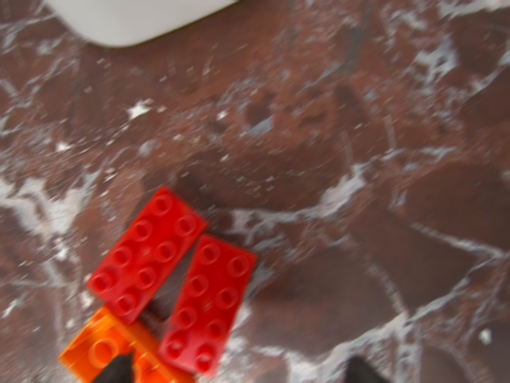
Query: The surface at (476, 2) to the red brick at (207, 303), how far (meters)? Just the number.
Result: 0.239
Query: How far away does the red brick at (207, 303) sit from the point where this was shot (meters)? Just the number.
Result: 0.144
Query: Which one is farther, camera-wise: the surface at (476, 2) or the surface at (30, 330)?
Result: surface at (476, 2)
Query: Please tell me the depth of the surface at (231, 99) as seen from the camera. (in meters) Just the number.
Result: 0.179
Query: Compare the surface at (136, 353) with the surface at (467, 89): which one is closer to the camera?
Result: surface at (136, 353)
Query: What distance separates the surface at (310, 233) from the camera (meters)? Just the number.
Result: 0.173
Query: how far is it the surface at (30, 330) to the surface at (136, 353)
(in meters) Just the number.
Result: 0.070
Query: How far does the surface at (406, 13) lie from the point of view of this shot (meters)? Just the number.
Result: 0.194
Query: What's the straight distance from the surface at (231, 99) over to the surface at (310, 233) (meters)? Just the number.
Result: 0.090
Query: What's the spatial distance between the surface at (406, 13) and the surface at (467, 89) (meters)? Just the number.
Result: 0.059
